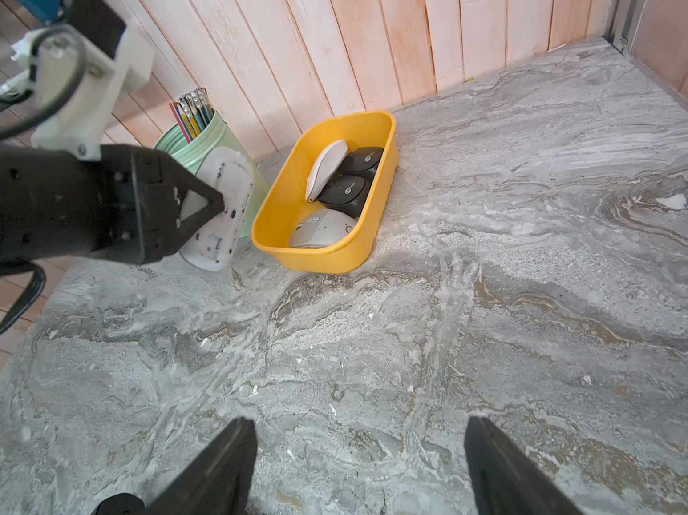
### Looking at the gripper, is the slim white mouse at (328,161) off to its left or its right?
left

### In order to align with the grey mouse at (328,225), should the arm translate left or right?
left

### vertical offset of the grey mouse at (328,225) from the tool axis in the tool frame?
4.2 cm down

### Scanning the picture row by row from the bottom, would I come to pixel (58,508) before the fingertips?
yes

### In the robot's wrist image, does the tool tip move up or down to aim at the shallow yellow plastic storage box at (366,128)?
up

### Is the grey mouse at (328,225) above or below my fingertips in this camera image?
above

